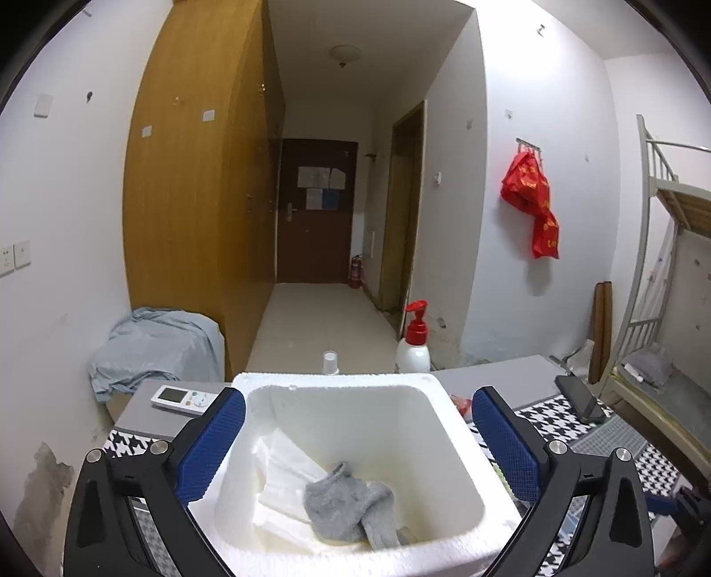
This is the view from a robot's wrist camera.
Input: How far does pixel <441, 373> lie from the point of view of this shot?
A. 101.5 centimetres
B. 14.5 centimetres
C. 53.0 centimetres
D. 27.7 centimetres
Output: C.
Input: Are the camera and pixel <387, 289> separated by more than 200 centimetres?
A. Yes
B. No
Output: A.
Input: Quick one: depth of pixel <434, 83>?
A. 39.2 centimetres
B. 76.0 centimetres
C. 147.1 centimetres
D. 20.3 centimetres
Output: C.
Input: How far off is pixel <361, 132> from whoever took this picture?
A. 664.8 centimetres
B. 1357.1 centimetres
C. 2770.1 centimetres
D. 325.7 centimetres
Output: D.
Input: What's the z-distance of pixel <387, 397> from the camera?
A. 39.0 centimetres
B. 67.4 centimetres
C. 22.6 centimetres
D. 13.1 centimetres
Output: C.
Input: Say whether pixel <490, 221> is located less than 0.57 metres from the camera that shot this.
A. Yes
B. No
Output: B.
